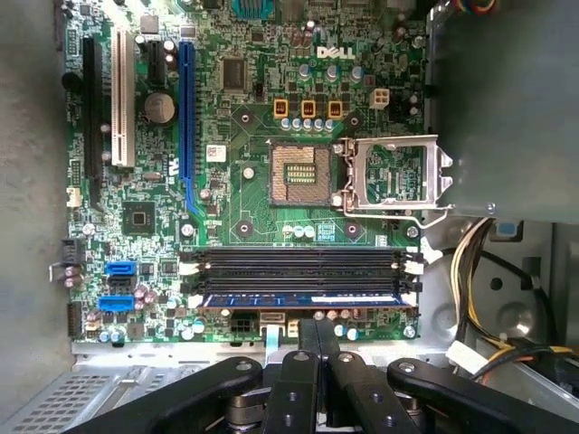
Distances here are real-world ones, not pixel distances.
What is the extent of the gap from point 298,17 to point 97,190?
0.179 meters

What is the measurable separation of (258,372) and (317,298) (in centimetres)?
12.8

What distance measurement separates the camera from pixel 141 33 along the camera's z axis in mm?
238

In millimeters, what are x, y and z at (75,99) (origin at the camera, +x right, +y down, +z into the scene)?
(-145, -82, 239)

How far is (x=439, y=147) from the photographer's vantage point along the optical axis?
22.8 centimetres

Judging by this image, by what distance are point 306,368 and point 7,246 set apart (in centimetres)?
18.4

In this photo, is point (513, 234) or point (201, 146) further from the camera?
point (513, 234)

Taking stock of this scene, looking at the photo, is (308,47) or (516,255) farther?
(516,255)

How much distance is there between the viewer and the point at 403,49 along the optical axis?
247 millimetres

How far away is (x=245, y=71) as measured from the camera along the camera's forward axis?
0.798 ft

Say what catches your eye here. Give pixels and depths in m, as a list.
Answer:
- motherboard (235, 117): 0.245 m
- open CPU socket (295, 172): 0.248 m
- ram (298, 298): 0.235 m

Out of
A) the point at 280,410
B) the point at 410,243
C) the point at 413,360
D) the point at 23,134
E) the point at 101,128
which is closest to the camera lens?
the point at 280,410

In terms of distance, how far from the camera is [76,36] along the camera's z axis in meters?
0.237

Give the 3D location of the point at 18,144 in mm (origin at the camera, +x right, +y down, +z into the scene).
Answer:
(-155, -44, 202)

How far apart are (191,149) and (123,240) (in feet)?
0.261

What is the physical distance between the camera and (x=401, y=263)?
248mm

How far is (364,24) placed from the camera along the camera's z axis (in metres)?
0.245

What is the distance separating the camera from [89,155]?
0.763 feet
